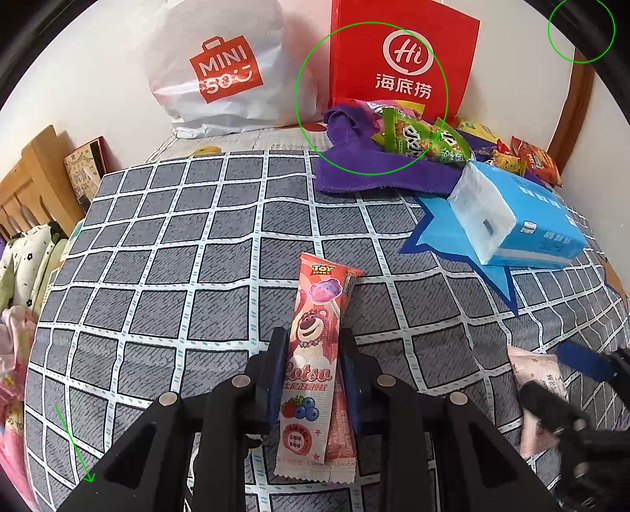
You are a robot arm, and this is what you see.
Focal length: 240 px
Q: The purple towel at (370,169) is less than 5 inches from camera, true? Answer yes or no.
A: no
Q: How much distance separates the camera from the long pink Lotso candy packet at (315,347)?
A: approximately 4.0 inches
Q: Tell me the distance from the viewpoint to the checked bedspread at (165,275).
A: approximately 5.7 inches
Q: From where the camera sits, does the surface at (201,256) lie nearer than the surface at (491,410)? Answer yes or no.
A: no
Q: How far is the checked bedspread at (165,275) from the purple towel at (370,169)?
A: approximately 6.9 inches
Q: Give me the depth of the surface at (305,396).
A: approximately 3.5 inches
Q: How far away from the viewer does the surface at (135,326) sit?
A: approximately 4.6 inches
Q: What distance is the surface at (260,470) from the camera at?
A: approximately 3.2 inches
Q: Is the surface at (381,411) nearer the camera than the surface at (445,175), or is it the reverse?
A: the surface at (381,411)
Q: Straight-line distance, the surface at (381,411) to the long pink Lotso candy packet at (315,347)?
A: approximately 1.7 inches
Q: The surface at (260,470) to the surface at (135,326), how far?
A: approximately 4.3 inches
